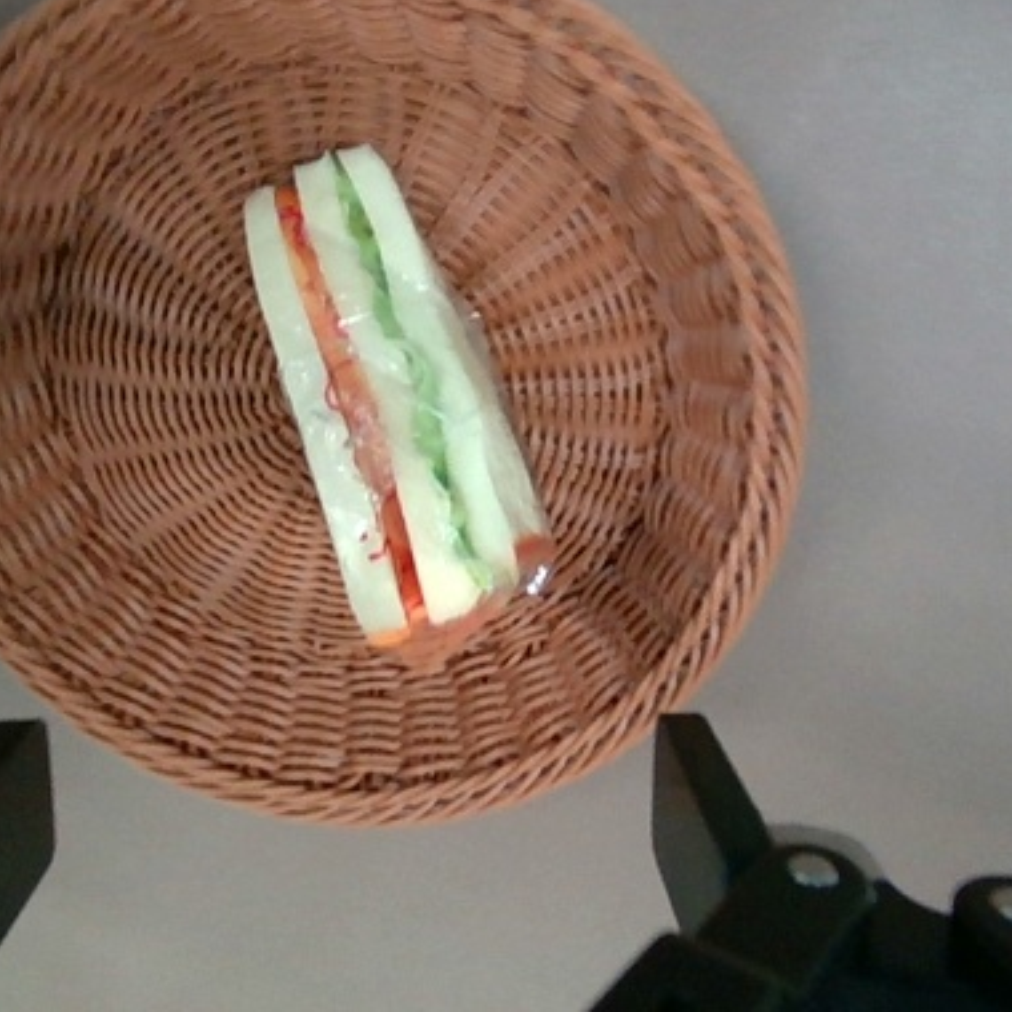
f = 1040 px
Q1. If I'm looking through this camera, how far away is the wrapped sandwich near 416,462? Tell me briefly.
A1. Estimated at 262 millimetres.

